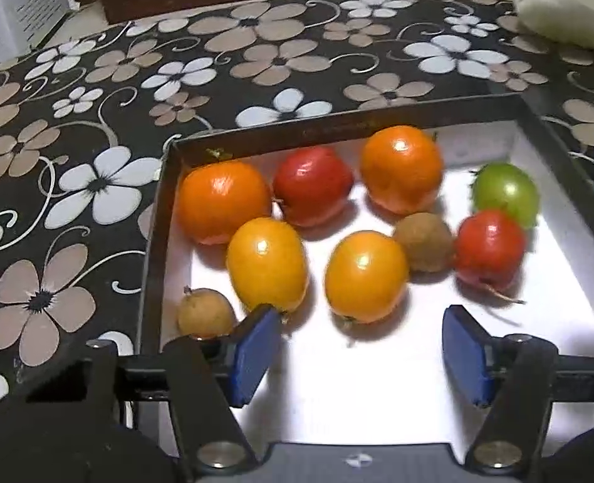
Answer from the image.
- Please tell me the depth of the point at (256, 142) as seen from the camera. Use centimetres. Return JSON.
- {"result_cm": 21.2}
- distance camera the point at (415, 411)
Use centimetres. Return JSON.
- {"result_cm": 15.7}
- depth from camera for the point at (562, 256)
Use centimetres. Return JSON.
- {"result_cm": 18.9}
- How far into the scene is the point at (106, 146), counting from the camera? Use centimetres. Return JSON.
- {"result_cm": 28.6}
- is the camera less than 20 cm away from the point at (127, 98)
Return JSON.
- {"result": false}
- Camera distance of the point at (571, 416)? Use centimetres. Return JSON.
- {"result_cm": 14.0}
- Estimate depth: the point at (200, 94). Use centimetres. Return JSON.
- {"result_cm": 31.3}
- Next, the distance between the point at (106, 146) and the point at (571, 416). Use centimetres. Return JSON.
- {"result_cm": 29.4}
